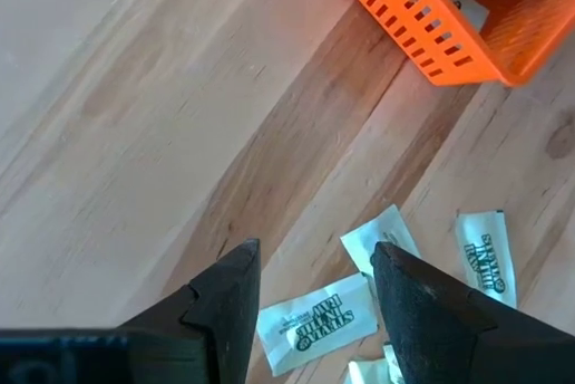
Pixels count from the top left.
The axial distance from the jaws to the white packet at (315, 322) is 2 inches.
For pointing at the white packet at (315, 322), the required shift in the wrist image is down.
